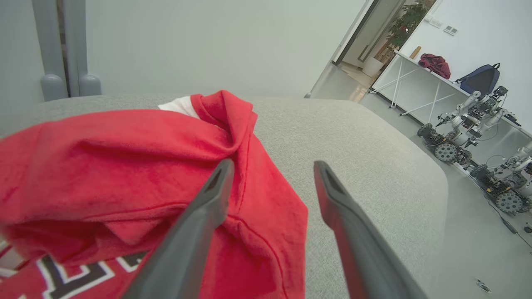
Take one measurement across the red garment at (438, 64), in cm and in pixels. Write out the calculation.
Real size ≈ 42.9 cm
Edge pixels: (421, 56), (449, 70)
Size in the image = sqrt((449 - 421)^2 + (70 - 56)^2) = 31 px
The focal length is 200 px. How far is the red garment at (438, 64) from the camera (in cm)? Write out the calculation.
Distance from the camera = focal length * real size / size in the image = 200 * 42.9 / 31 = 276.8 cm
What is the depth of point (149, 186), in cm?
10.6
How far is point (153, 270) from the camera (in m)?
0.06
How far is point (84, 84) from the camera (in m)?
0.47
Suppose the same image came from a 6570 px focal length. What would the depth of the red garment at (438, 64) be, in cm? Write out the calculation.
Distance from the camera = focal length * real size / size in the image = 6570 * 42.9 / 31 = 9092.0 cm
